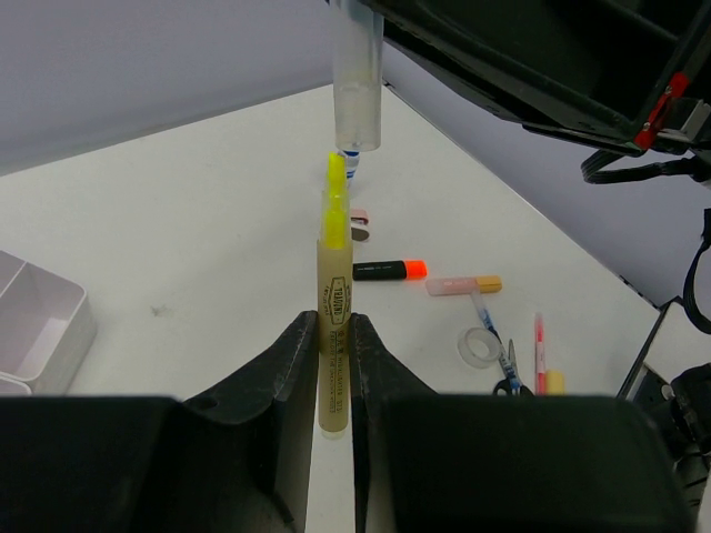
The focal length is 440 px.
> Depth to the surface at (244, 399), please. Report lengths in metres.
0.076 m.
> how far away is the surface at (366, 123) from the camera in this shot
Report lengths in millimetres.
107 mm.
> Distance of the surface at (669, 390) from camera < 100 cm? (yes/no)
Yes.
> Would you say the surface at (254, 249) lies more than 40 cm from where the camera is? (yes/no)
Yes.
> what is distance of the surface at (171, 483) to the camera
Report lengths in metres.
0.037 m.
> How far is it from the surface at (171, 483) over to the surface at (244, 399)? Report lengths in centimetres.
3.9 cm.
